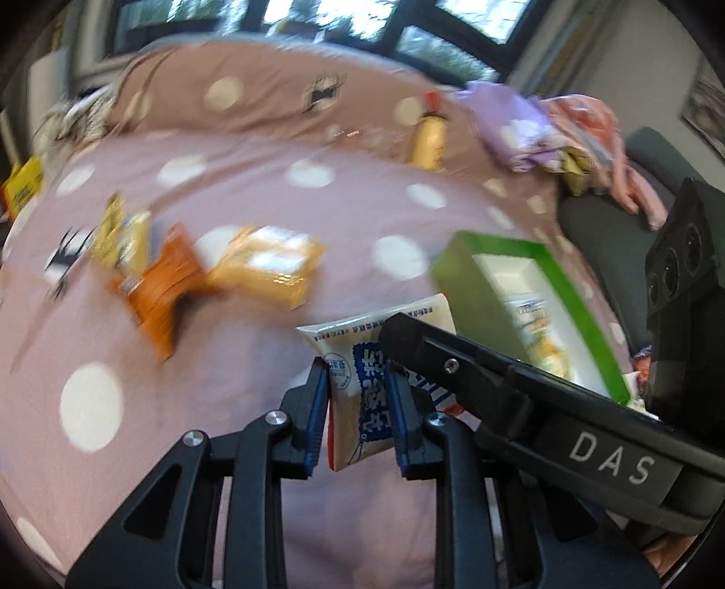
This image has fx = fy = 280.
<question>How far is pixel (272, 132) from me, looking through this camera, in cm?</question>
<answer>46.1 centimeters</answer>
<question>How far is pixel (349, 169) from me, looking through this camera, in cm?</question>
<answer>42.4 centimeters</answer>
<question>How far is pixel (427, 191) from me, looking through this camera, in cm?</question>
<answer>46.2 centimeters</answer>
<question>How far is pixel (574, 335) from me, looking through this camera, in cm?</question>
<answer>31.0 centimeters</answer>
<question>How far is pixel (432, 273) from me, looking through this camera, in cm?</question>
<answer>31.7 centimeters</answer>
<question>How far is pixel (197, 101) from me, looking through this camera, in cm?</question>
<answer>36.4 centimeters</answer>
<question>How far apart are pixel (432, 273) and pixel (574, 335) in real space, point to point, in cm?</question>
<answer>23.6 centimeters</answer>
<question>If I'm looking through this camera, how far away is pixel (415, 122), in cm?</question>
<answer>52.0 centimeters</answer>
